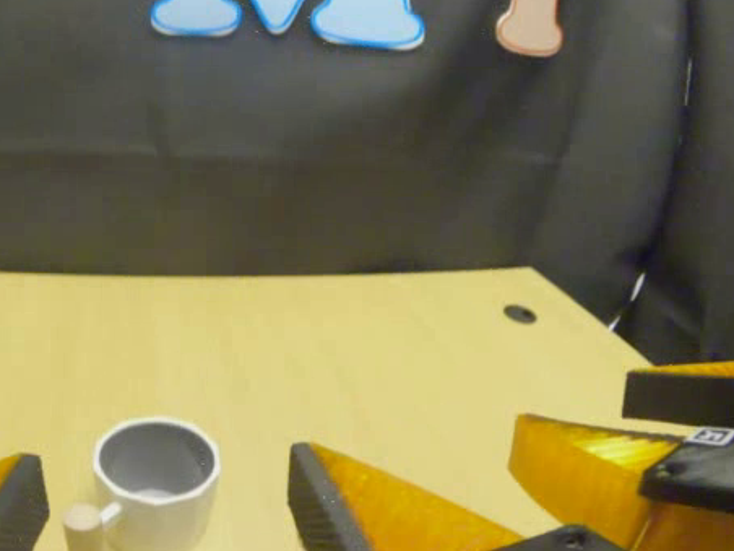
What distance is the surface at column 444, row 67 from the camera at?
0.767 meters

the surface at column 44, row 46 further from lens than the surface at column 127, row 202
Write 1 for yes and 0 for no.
0

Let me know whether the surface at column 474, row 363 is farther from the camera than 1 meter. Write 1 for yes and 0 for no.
0

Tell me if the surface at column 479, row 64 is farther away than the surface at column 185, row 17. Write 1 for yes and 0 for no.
1

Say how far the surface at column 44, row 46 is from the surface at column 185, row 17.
0.211 meters

